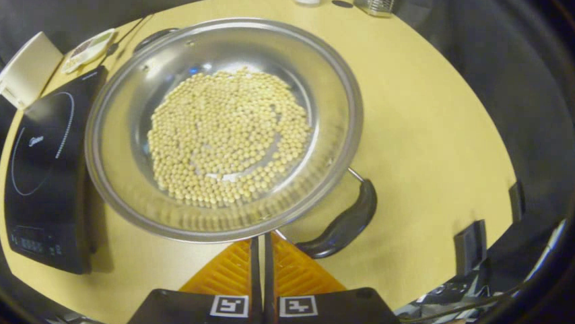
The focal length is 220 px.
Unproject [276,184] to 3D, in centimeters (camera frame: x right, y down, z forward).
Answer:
(-1.0, 2.4, 19.8)

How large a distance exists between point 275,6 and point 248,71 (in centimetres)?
30.0

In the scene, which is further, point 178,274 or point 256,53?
point 256,53

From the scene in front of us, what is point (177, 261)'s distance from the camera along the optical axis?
0.587 feet

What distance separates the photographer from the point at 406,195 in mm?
217

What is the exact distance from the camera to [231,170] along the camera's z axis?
8.09 inches

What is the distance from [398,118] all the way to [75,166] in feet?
1.347

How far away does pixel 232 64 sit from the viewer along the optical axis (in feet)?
0.786

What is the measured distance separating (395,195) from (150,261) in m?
0.276

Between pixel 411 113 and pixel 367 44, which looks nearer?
pixel 411 113

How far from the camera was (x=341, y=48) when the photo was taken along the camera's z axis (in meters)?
0.308

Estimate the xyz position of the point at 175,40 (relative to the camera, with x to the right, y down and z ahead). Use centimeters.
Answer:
(-13.4, -17.0, 20.1)

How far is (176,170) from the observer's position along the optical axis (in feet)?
0.662

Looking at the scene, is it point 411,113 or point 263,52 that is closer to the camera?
point 263,52

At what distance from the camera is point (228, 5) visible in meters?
0.372

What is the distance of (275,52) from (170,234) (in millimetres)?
233

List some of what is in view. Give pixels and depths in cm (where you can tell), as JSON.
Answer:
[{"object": "black induction cooktop", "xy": [44, 164]}, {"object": "wide steel pot", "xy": [118, 124], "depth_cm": 18.4}]

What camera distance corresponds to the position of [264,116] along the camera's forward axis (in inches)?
8.90
